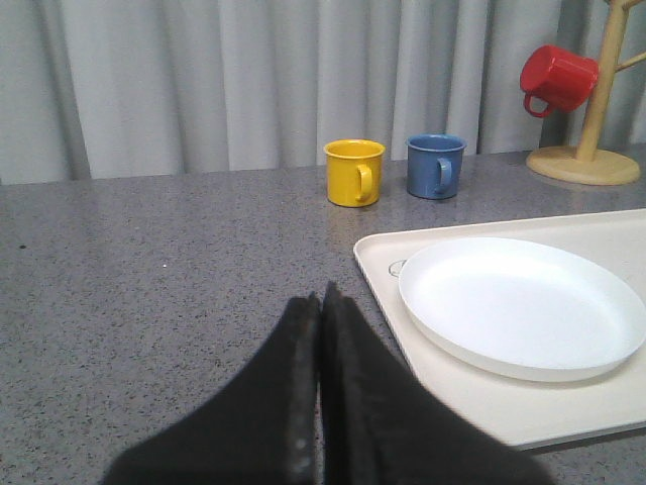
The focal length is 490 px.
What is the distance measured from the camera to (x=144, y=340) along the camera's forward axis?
0.389 metres

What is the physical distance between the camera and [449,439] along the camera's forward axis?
2.56 inches

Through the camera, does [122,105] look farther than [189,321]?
Yes

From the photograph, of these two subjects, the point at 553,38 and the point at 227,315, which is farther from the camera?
the point at 553,38

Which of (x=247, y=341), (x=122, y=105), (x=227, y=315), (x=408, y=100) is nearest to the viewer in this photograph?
(x=247, y=341)

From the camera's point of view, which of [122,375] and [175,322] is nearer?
[122,375]

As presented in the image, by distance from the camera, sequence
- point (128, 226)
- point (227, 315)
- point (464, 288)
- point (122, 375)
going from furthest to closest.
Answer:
point (128, 226) → point (464, 288) → point (227, 315) → point (122, 375)

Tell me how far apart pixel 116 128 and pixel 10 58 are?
0.155 meters

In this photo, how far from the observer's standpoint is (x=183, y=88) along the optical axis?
730 millimetres

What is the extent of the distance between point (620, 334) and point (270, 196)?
434 mm

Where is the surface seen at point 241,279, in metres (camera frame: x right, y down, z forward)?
(-0.078, 0.056, 0.471)

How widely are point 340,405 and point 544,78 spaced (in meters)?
0.682

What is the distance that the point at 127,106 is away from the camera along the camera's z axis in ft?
2.325

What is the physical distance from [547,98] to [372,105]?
0.826 feet

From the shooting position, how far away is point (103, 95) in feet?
2.287

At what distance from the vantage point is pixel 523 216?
59.6cm

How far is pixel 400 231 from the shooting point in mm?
530

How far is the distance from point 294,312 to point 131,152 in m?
0.694

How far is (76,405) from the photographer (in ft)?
1.077

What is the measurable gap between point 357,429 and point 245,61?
0.701 metres

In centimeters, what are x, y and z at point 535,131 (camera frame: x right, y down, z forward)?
(35.5, -14.8, 83.6)

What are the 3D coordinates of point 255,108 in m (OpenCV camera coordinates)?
(-0.102, -0.167, 0.744)

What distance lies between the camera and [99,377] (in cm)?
35.2
